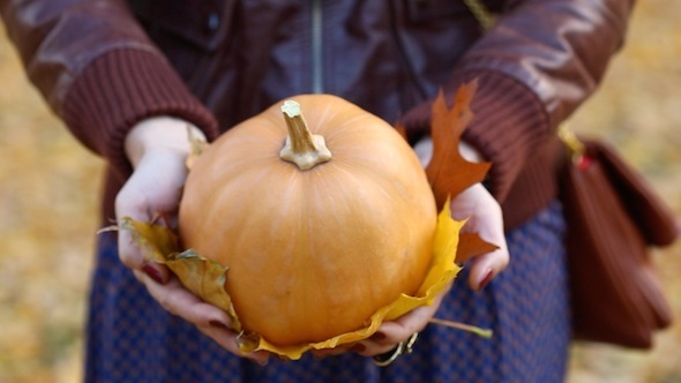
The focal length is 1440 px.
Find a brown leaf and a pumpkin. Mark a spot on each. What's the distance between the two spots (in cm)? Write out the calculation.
Brown leaf: pixel (447, 147), depth ≈ 97.3 cm
Pumpkin: pixel (311, 217), depth ≈ 90.1 cm
Gap in the image plane ≈ 10.1 cm
Depth gap = 97.3 - 90.1 = 7.2 cm
Total distance = √(gap in the image plane² + depth gap²) = √(10.1² + 7.2²) = 12.4 cm
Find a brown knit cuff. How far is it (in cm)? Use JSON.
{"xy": [127, 102], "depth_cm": 104.0}
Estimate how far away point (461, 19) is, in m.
1.130
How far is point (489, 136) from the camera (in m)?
1.017
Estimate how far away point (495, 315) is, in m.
1.105
